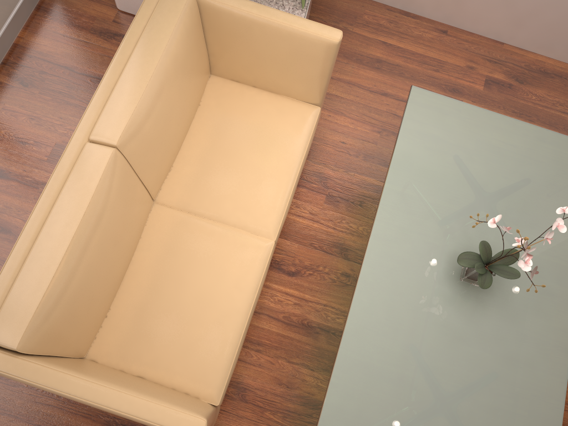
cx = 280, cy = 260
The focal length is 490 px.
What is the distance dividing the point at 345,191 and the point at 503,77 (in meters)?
1.35

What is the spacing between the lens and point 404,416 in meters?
1.90

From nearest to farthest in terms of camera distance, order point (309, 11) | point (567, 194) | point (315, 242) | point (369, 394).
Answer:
1. point (369, 394)
2. point (567, 194)
3. point (315, 242)
4. point (309, 11)

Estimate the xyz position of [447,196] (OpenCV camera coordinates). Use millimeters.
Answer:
(753, -287, 2201)

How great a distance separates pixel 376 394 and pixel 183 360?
79 cm

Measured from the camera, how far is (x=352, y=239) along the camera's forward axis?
270 centimetres

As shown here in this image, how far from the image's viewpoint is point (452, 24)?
3.20 m

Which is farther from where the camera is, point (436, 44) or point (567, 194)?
point (436, 44)

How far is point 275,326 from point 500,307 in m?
1.07

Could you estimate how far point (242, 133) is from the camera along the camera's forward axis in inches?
93.1

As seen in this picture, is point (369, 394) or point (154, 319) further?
point (154, 319)

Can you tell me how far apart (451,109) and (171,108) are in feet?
4.30

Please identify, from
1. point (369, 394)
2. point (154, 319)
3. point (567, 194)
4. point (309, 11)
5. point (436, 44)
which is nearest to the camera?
point (369, 394)

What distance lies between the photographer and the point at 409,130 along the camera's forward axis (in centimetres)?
229

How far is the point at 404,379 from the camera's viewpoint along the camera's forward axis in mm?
1942

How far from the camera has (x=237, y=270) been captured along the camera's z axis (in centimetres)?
216

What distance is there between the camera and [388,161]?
287cm

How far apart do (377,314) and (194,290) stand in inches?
30.7

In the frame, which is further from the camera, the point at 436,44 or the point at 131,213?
the point at 436,44

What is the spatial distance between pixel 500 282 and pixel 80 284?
1703mm

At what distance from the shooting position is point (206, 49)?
2341mm

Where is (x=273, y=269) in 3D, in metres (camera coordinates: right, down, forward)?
(-0.04, 0.05, 2.62)

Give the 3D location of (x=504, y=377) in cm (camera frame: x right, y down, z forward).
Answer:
(90, 47, 198)
